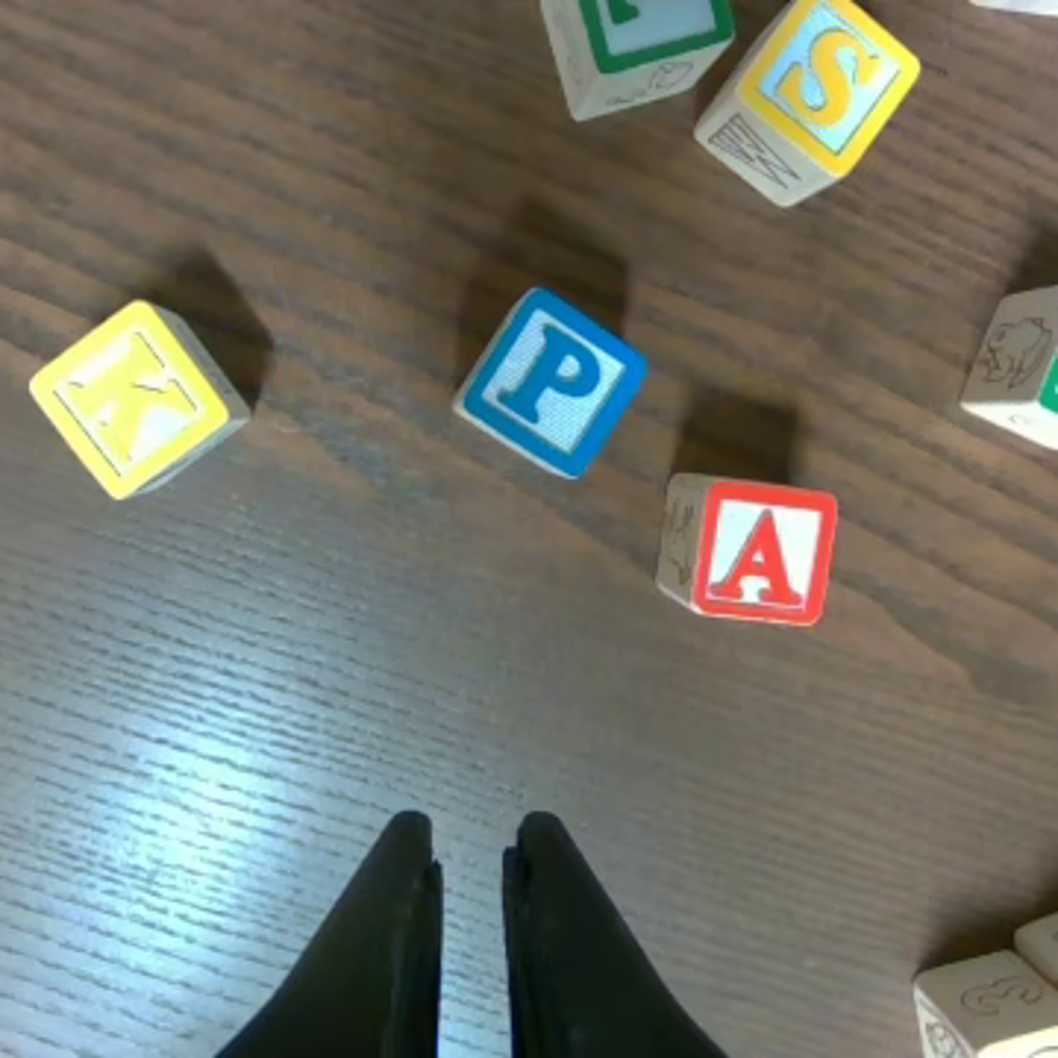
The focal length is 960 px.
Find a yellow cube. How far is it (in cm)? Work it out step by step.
Pixel: (136, 395)
Opposite edges: (89, 333), (187, 465)
Size in pixels = √((187 - 89)² + (465 - 333)²) = 164 px
True size ≈ 3.2 cm
Distance from the camera = focal length · true size / size in pixels = 960 · 3.2 / 164 = 18.7 cm
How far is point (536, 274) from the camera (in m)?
0.225
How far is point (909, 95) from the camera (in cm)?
22.6
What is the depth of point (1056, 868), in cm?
25.2
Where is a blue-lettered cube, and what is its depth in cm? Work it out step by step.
Pixel: (559, 371)
Opposite edges: (490, 343), (616, 425)
Size in pixels = √((616 - 490)² + (425 - 343)²) = 150 px
True size ≈ 3.1 cm
Distance from the camera = focal length · true size / size in pixels = 960 · 3.1 / 150 = 19.8 cm
